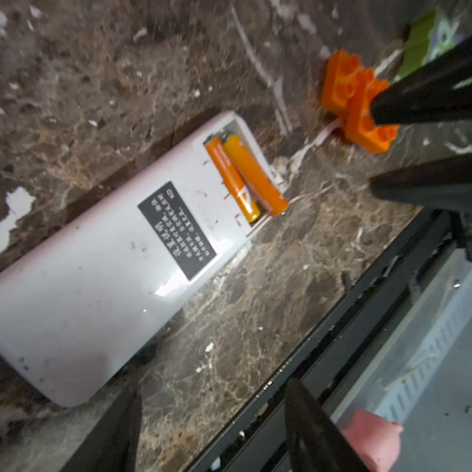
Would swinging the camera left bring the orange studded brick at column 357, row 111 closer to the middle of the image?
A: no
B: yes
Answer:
A
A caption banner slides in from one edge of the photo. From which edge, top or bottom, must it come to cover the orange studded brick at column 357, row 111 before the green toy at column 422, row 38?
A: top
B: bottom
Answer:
B
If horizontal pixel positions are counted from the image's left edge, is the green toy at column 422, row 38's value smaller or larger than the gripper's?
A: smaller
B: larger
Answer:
B
